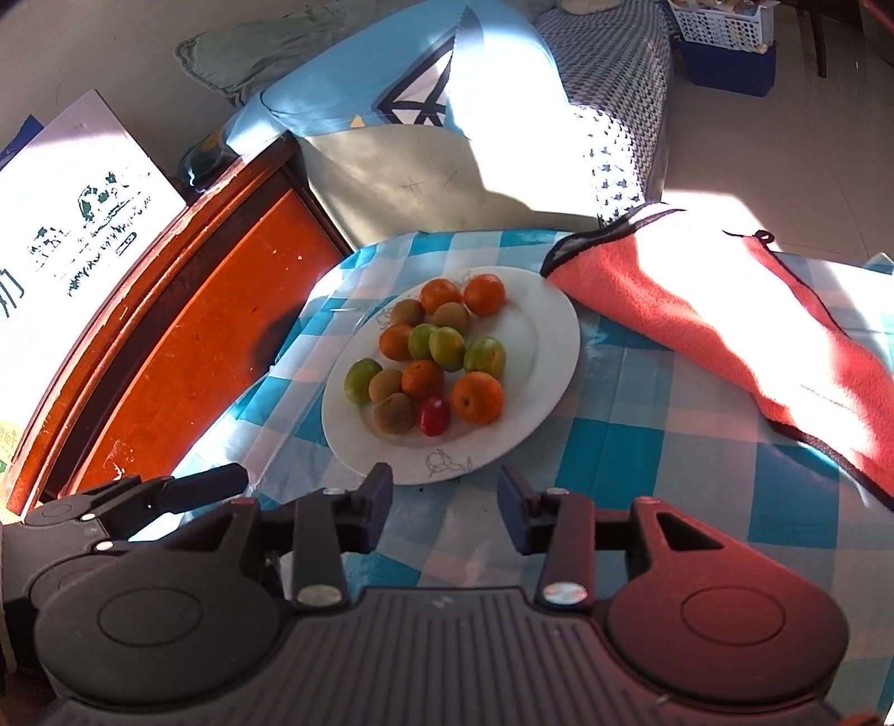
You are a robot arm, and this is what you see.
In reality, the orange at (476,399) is 0.031 m wide.
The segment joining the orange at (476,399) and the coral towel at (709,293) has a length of 0.162 m.
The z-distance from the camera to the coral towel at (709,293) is 0.216 m.
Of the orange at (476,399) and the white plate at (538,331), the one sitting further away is the white plate.
